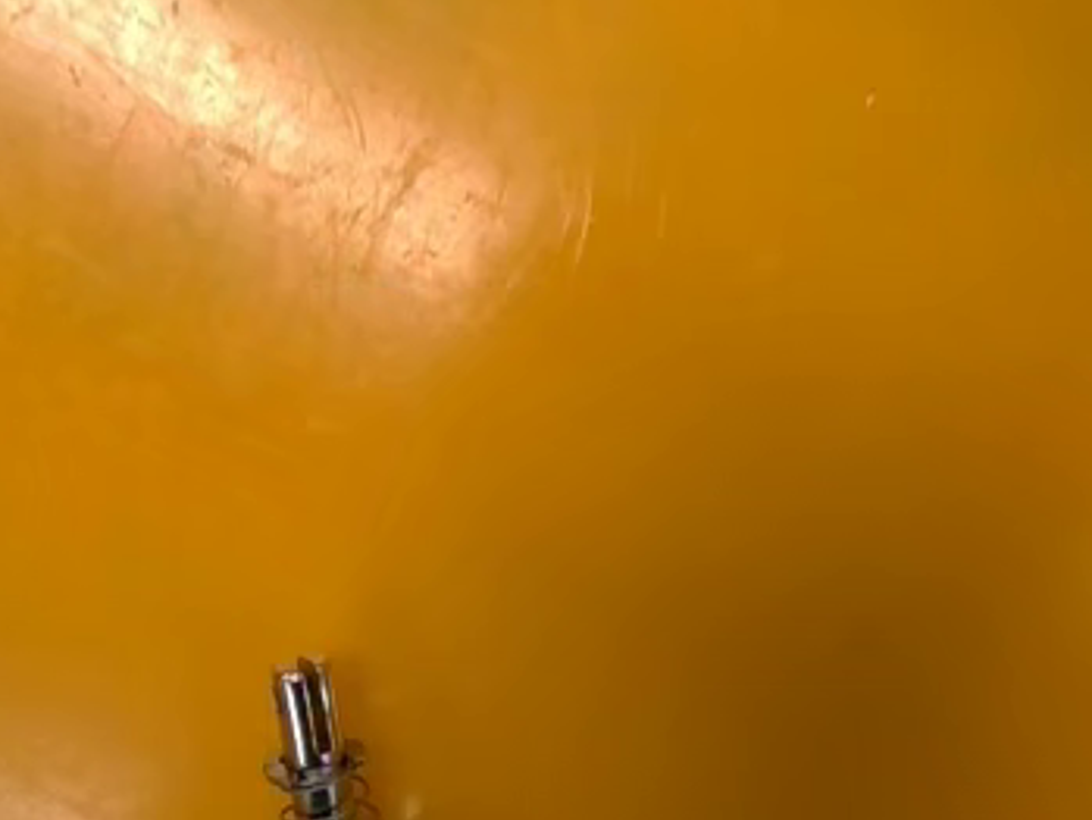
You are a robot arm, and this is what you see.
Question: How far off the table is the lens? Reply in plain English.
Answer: The camera is at 12 cm.

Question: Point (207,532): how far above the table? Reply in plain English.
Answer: Its height is 0 cm.

